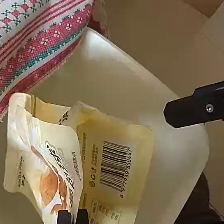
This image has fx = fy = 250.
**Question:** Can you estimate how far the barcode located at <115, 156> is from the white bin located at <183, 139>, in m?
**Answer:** 0.167

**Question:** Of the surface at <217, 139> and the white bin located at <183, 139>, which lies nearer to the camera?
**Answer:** white bin located at <183, 139>

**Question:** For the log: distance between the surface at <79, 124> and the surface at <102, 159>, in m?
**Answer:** 0.024

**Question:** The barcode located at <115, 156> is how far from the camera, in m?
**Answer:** 0.142

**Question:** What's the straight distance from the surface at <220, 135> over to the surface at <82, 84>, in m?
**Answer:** 0.538

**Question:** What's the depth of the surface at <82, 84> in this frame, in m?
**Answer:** 0.319

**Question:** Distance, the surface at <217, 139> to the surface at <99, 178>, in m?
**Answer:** 0.637

